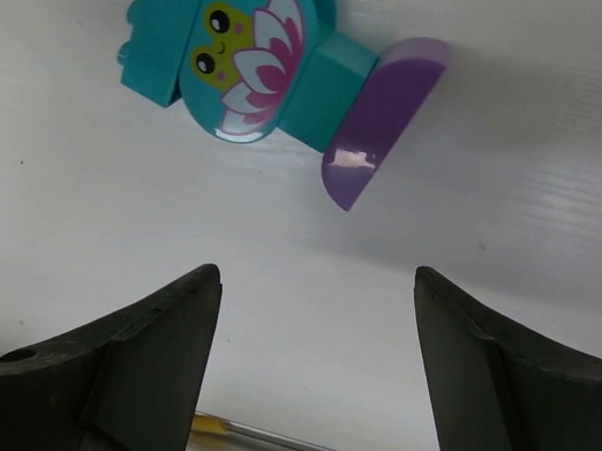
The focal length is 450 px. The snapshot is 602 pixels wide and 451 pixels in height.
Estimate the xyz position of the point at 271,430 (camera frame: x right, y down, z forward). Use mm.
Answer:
(-20, 146, 325)

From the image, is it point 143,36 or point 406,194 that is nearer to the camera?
point 143,36

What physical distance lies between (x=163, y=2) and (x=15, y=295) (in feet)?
0.822

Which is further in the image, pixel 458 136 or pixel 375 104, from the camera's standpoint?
pixel 458 136

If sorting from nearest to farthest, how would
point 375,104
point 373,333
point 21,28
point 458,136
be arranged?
point 375,104 < point 458,136 < point 21,28 < point 373,333

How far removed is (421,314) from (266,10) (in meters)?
0.104

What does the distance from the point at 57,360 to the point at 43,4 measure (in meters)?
0.177

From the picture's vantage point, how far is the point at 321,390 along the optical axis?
285 mm

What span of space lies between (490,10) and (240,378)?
0.827ft

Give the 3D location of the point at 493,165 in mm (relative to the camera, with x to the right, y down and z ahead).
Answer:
(78, -24, 177)

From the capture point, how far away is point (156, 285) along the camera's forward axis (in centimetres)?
27.0

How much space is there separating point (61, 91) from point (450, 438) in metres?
0.213

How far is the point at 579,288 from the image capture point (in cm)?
19.7

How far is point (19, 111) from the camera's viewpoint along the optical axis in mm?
226

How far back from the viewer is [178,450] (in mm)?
114

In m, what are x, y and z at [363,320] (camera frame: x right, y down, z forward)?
(0.034, 0.051, 0.242)

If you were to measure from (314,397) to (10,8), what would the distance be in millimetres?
258

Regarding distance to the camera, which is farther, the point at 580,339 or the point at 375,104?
the point at 580,339

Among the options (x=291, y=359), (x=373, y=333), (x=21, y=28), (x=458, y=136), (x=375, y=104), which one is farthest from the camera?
(x=291, y=359)

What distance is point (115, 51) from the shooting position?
0.639 feet

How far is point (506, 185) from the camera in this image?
0.180 m

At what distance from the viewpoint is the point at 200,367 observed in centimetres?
12.8

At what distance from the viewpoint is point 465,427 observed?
0.294 ft
